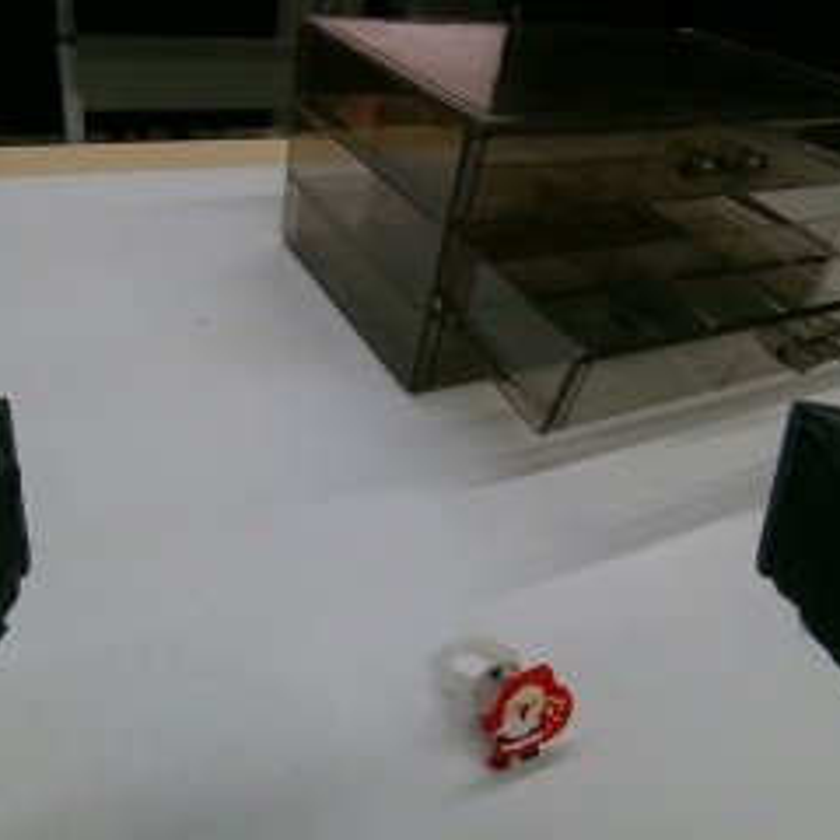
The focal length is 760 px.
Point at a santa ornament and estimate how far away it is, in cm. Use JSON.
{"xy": [519, 701], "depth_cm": 17.6}
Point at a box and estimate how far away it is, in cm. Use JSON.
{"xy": [586, 229], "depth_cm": 28.0}
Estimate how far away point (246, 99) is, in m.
1.536
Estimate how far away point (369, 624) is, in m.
0.211
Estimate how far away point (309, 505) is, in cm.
24.3
